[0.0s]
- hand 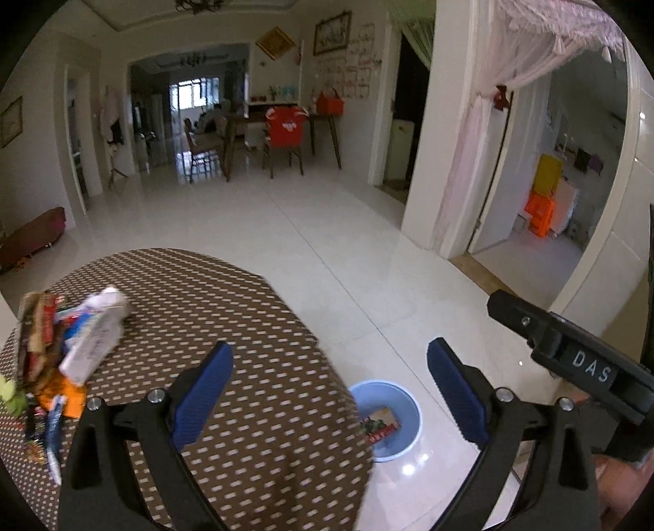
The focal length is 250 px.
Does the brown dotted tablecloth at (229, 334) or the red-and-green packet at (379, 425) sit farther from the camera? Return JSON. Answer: {"answer": "red-and-green packet"}
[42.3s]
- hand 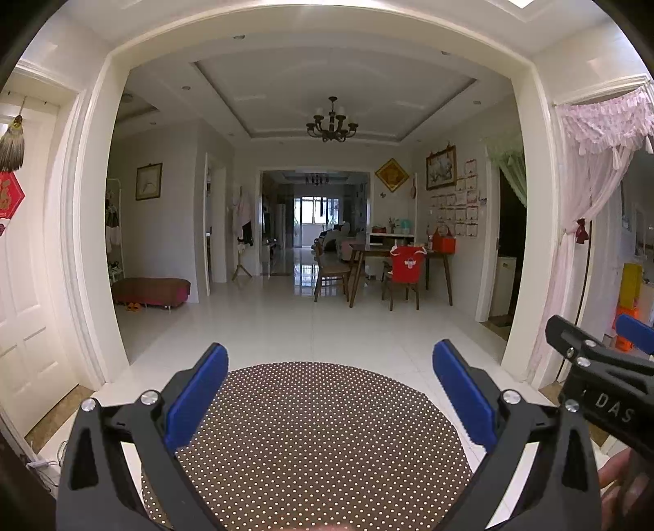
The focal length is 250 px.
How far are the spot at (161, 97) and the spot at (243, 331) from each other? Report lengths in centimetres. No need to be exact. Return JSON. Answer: {"answer_cm": 276}
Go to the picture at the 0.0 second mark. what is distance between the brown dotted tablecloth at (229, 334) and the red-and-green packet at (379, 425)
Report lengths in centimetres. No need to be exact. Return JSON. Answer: {"answer_cm": 66}
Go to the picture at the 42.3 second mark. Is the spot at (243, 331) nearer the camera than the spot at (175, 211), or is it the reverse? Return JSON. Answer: {"answer": "spot at (243, 331)"}
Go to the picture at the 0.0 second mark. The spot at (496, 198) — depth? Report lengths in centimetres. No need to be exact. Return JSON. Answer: {"answer_cm": 142}
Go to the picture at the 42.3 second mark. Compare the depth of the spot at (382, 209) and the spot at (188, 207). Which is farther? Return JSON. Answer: {"answer": "spot at (382, 209)"}
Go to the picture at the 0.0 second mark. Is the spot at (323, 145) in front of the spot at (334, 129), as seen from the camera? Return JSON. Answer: {"answer": false}
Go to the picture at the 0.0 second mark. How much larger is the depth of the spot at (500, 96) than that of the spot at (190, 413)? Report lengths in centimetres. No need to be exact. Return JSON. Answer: {"answer_cm": 78}
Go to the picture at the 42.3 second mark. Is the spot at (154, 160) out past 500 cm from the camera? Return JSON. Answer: {"answer": false}
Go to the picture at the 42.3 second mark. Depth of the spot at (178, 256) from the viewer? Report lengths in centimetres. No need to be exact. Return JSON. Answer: {"answer_cm": 281}
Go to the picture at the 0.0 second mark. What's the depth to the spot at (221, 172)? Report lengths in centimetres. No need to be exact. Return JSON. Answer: {"answer_cm": 269}
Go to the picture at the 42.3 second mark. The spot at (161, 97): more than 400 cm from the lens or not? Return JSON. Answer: {"answer": false}
